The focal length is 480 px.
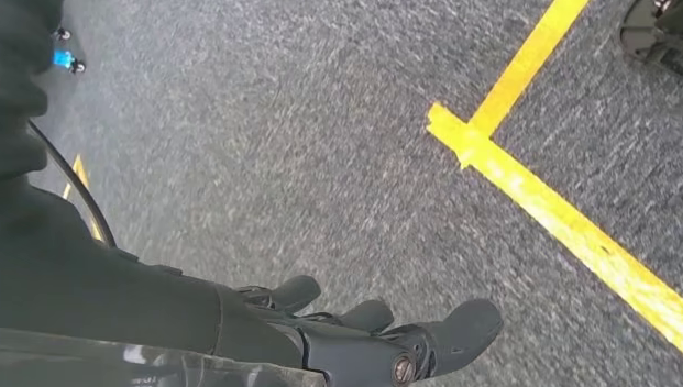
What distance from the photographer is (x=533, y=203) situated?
1.993ft

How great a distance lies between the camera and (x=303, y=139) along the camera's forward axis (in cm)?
98.2

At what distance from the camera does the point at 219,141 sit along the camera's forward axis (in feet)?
4.065

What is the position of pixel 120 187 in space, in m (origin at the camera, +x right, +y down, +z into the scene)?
(-0.772, -0.021, 1.709)

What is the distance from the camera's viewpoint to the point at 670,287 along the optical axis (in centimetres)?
48.7

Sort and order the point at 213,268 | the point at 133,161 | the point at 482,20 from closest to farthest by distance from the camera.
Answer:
the point at 482,20 < the point at 213,268 < the point at 133,161

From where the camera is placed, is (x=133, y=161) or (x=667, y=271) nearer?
(x=667, y=271)

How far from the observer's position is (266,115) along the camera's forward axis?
1094 millimetres

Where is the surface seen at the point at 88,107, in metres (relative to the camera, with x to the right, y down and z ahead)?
(-1.098, -0.377, 2.126)

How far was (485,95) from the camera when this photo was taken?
0.682 meters

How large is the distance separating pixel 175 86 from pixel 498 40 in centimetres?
109.5

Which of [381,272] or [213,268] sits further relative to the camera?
[213,268]

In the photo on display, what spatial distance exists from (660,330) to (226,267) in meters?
0.895

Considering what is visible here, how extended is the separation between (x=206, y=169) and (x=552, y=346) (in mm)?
968

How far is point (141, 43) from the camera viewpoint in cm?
175.2

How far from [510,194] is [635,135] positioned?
16.7 cm

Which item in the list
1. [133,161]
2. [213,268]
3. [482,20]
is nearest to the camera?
[482,20]

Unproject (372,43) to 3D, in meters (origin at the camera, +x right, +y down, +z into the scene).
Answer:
(0.058, -0.276, 0.869)

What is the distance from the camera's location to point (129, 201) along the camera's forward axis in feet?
5.361

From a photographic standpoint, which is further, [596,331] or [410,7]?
[410,7]

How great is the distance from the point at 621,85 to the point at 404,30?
1.258 ft

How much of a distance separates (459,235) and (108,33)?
1.943 m

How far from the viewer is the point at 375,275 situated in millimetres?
791
